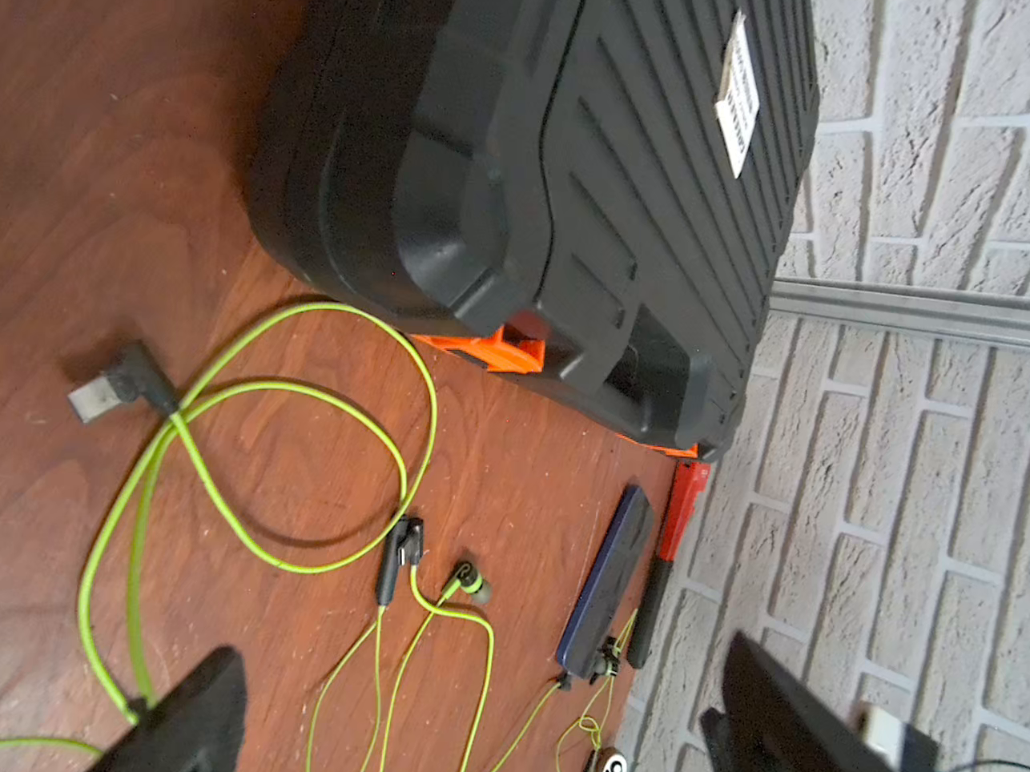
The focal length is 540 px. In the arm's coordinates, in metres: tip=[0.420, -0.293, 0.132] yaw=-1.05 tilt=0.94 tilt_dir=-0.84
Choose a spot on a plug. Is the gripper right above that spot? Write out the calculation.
Plug: at (134, 380)
Spot straight below the gripper: (203, 474)
Offset right in the picture: about -0.012 m
Offset up in the picture: about 0.029 m
Picture right, in the arm's axes = (cos(yaw), sin(yaw)) = (cos(-1.05), sin(-1.05)) = (0.498, -0.867)
Picture up, in the arm's axes = (-sin(yaw), cos(yaw)) = (0.867, 0.498)
Move = offset right * picture right + offset up * picture up = -0.012 * (0.498, -0.867) + 0.029 * (0.867, 0.498) = (0.019, 0.025) m
Target = tip + move = (0.420, -0.293) + (0.019, 0.025) = (0.439, -0.268) m
Distance to move = sqrt(0.019^2 + 0.025^2) = 0.031 m
Lined up (within 0.02 m)? 0.031 >= 0.02, so no
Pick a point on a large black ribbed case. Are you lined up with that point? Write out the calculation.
Large black ribbed case: at (492, 176)
Spot straight below the gripper: (203, 474)
Offset right in the picture: about 0.043 m
Offset up in the picture: about 0.075 m
Picture right, in the arm's axes = (cos(yaw), sin(yaw)) = (cos(-1.05), sin(-1.05)) = (0.498, -0.867)
Picture up, in the arm's axes = (-sin(yaw), cos(yaw)) = (0.867, 0.498)
Move = offset right * picture right + offset up * picture up = 0.043 * (0.498, -0.867) + 0.075 * (0.867, 0.498) = (0.086, 0.000) m
Target = tip + move = (0.420, -0.293) + (0.086, 0.000) = (0.506, -0.293) m
Distance to move = sqrt(0.086^2 + 0.000^2) = 0.086 m
Lined up (within 0.02 m)? 0.086 >= 0.02, so no
